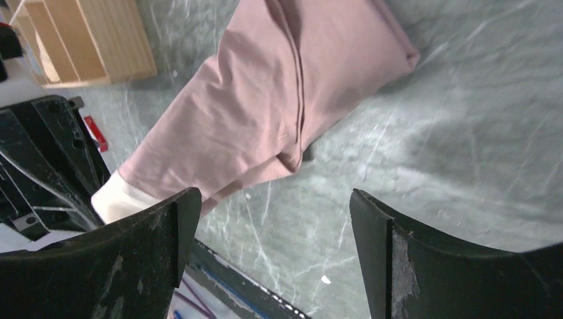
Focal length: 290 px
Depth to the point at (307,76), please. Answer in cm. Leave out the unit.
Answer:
14.8
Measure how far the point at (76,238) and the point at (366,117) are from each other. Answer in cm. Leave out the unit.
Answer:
14.1
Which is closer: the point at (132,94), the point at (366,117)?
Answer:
point at (366,117)
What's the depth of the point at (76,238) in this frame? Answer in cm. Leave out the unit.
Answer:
8.6
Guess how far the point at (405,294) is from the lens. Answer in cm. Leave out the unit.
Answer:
8.2
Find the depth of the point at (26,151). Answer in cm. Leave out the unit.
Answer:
20.8
